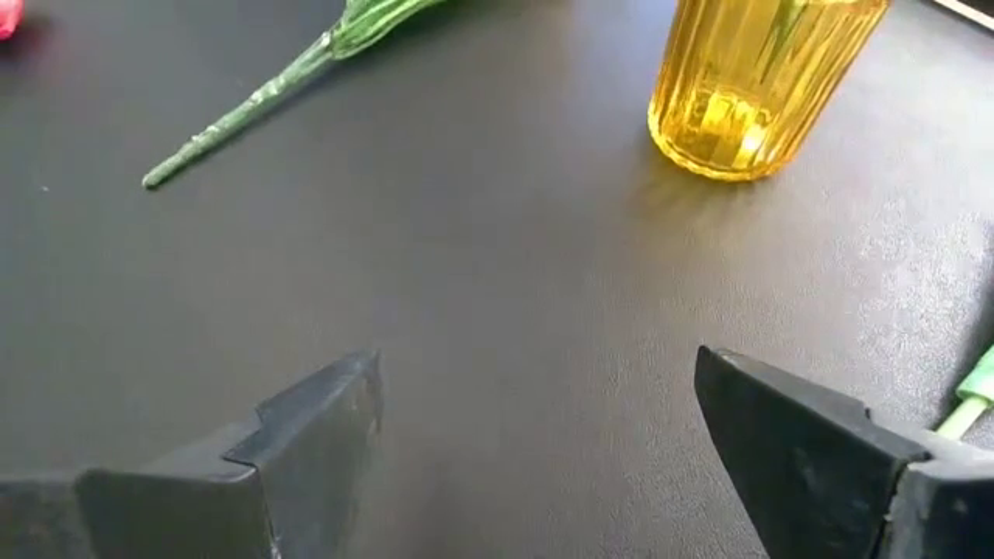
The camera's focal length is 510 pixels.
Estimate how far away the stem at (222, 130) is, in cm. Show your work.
True size ≈ 10.0 cm
Edge pixels: (149, 188), (330, 46)
Apparent size = √((330 - 149)² + (188 - 46)²) = 230 px
Depth = focal length · true size / apparent size = 510 · 10.0 / 230 = 22.2 cm
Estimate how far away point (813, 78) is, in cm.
15.7
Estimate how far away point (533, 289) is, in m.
0.175
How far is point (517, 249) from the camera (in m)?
0.184
